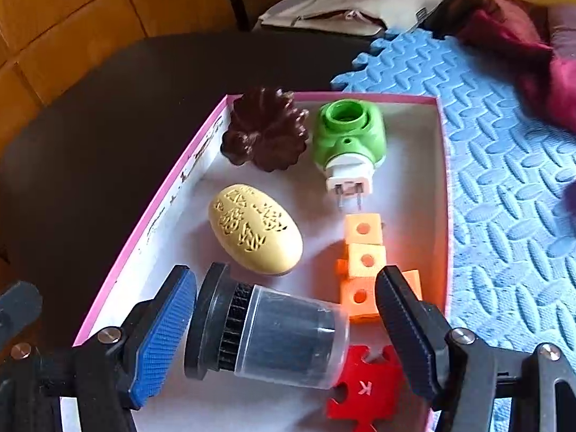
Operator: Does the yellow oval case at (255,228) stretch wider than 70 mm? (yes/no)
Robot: No
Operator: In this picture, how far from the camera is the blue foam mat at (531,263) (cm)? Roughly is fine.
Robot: 15 cm
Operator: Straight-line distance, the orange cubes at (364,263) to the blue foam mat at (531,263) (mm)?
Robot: 110 mm
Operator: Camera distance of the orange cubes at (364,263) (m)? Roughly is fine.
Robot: 0.16 m
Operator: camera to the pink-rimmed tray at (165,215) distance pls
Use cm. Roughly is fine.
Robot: 23 cm
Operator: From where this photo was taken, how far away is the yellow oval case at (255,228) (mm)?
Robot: 181 mm
